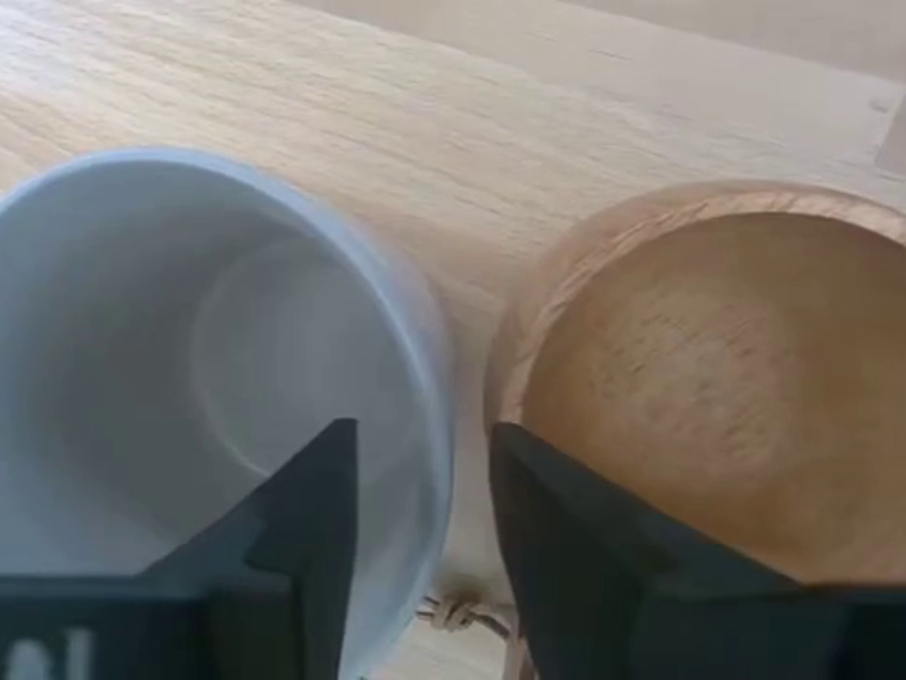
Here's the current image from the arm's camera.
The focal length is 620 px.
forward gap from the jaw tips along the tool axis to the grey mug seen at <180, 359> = 82mm
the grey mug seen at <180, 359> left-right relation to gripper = left
